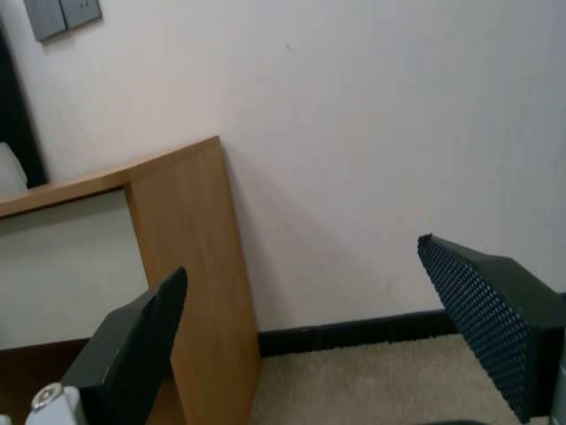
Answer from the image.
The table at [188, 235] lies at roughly 0.47 m from the camera.
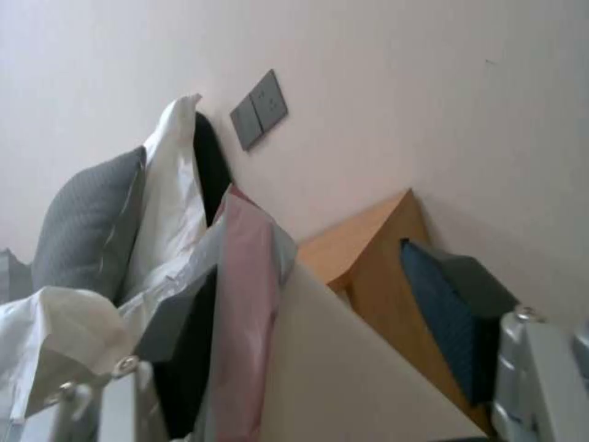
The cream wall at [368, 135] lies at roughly 0.64 m from the camera.
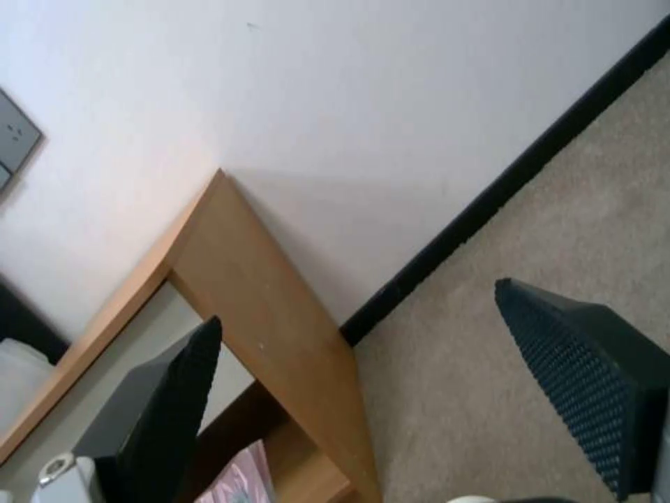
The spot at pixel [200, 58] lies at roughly 0.61 m from the camera.
